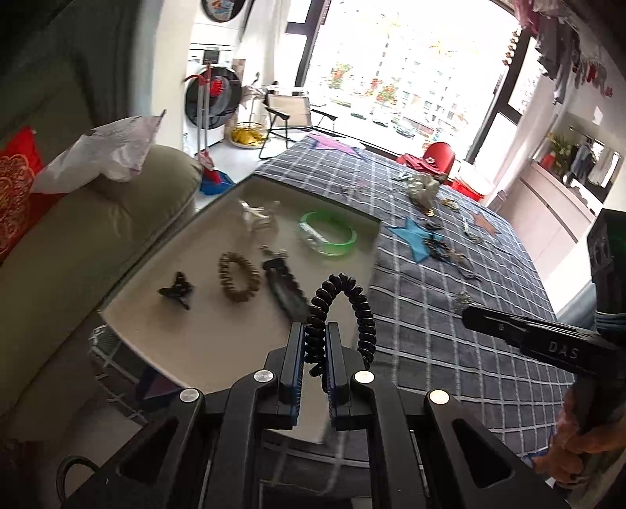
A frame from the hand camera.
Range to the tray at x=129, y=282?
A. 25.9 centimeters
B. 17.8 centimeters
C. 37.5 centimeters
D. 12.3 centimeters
B.

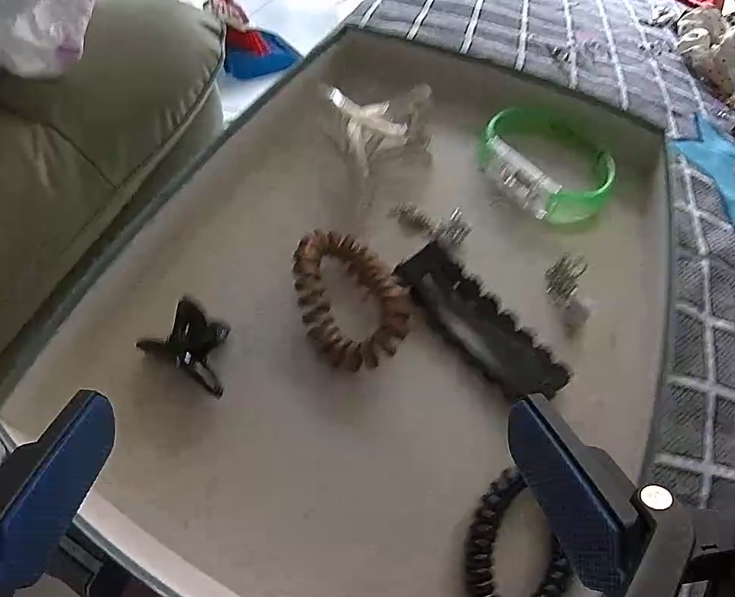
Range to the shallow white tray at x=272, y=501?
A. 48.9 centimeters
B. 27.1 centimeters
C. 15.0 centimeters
C.

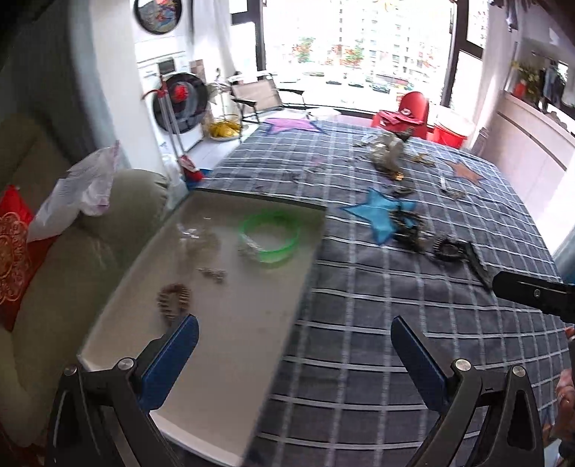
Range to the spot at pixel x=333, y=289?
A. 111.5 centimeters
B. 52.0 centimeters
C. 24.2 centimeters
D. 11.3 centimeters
C.

